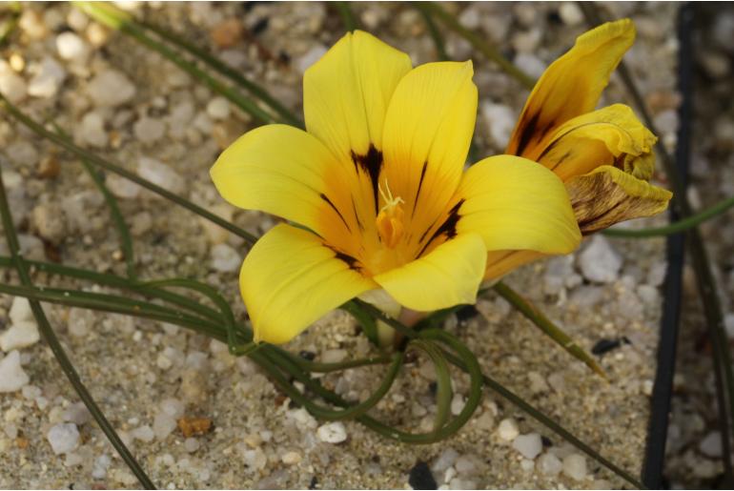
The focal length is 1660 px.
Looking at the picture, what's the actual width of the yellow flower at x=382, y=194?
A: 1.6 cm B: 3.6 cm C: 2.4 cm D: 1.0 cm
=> B
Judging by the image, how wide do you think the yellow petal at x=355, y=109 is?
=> 1.0 cm
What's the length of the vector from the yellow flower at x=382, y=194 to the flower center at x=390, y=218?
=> 0.5 cm
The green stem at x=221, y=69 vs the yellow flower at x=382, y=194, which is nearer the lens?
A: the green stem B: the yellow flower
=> B
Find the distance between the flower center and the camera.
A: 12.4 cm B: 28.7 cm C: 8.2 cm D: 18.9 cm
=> D
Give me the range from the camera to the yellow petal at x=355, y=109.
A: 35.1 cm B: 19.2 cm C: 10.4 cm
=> B
